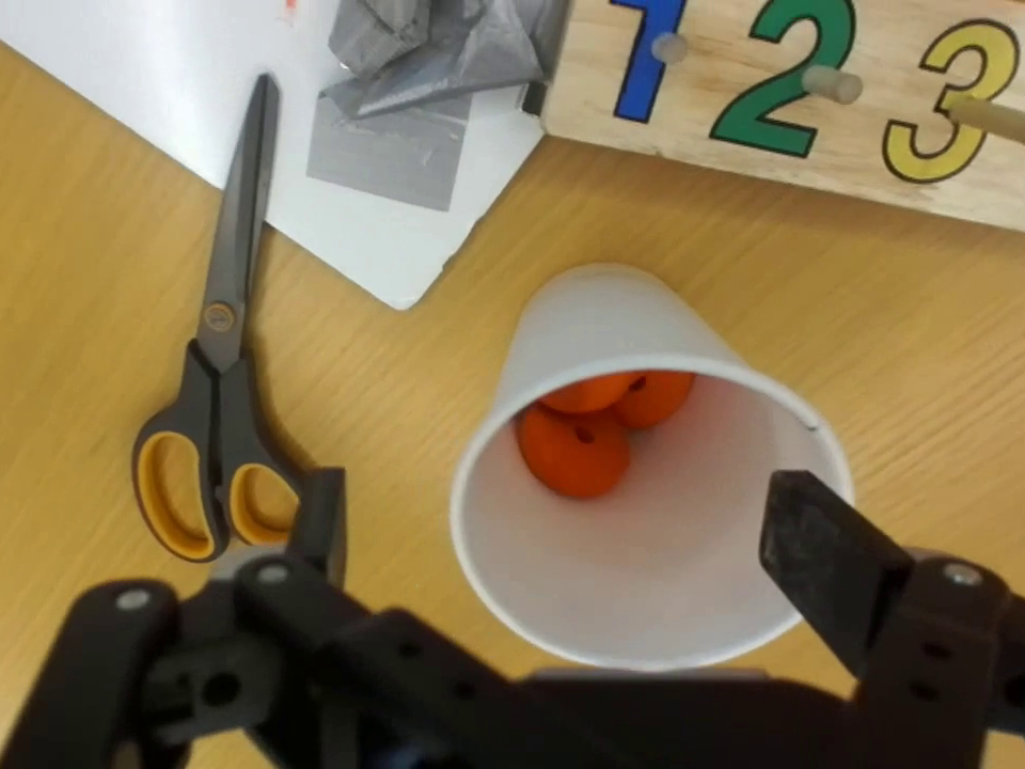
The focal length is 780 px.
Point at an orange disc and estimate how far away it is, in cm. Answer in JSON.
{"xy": [574, 444], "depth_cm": 25.5}
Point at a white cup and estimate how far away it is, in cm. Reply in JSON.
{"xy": [623, 578], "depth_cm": 21.6}
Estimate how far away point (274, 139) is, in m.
0.255
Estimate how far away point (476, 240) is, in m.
0.263
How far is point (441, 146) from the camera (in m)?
0.248
